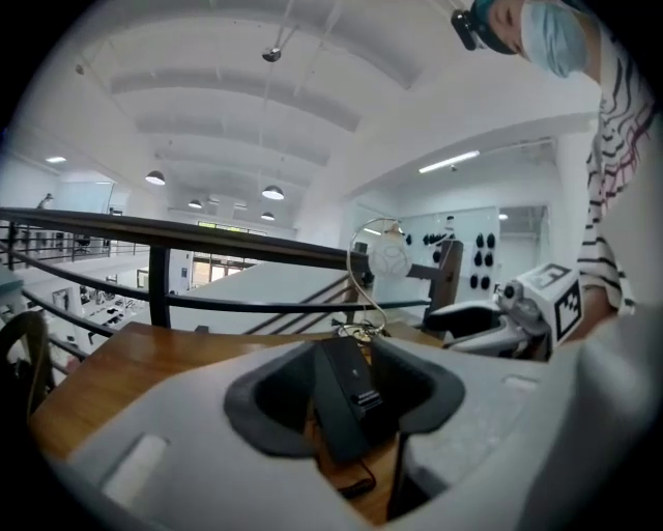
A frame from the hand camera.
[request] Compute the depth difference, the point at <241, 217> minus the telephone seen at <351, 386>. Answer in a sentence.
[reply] The point at <241, 217> sits 5.17 m further back.
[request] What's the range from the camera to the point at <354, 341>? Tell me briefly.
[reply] Estimated at 0.29 m.
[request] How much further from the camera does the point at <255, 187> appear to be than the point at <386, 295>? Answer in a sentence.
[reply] The point at <255, 187> is 0.80 m farther back.
